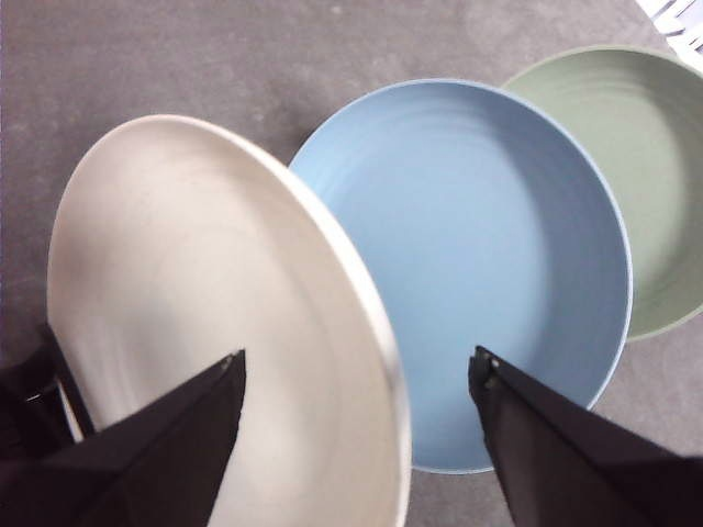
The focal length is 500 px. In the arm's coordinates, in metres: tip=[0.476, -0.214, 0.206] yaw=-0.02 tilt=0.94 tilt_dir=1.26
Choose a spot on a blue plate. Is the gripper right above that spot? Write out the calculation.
Blue plate: pixel (483, 243)
Going straight down, the gripper lands at: (300, 416)
Gap right in the image ≈ 0.092 m
Gap up in the image ≈ 0.096 m
Image right, in the arm's axes = (cos(yaw), sin(yaw)) = (cos(-0.02), sin(-0.02)) = (1.000, -0.020)
Image up, in the arm's axes = (-sin(yaw), cos(yaw)) = (0.020, 1.000)
Move = gap right * image right + gap up * image up = 0.092 * (1.000, -0.020) + 0.096 * (0.020, 1.000) = (0.094, 0.094) m
New position = tip + move = (0.476, -0.214) + (0.094, 0.094) = (0.570, -0.120) m
Distance to move = sqrt(0.094^2 + 0.094^2) = 0.133 m
Lined up (within 0.02 m)? 0.133 >= 0.02, so no
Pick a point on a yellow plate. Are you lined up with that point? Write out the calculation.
Yellow plate: pixel (188, 286)
Going straight down, the gripper lands at: (300, 416)
Gap right in the image ≈ -0.047 m
Gap up in the image ≈ 0.056 m
Image right, in the arm's axes = (cos(yaw), sin(yaw)) = (cos(-0.02), sin(-0.02)) = (1.000, -0.020)
Image up, in the arm's axes = (-sin(yaw), cos(yaw)) = (0.020, 1.000)
Move = gap right * image right + gap up * image up = -0.047 * (1.000, -0.020) + 0.056 * (0.020, 1.000) = (-0.046, 0.057) m
New position = tip + move = (0.476, -0.214) + (-0.046, 0.057) = (0.430, -0.157) m
Distance to move = sqrt((-0.046)^2 + 0.057^2) = 0.073 m
Lined up (within 0.02 m)? 0.073 >= 0.02, so no
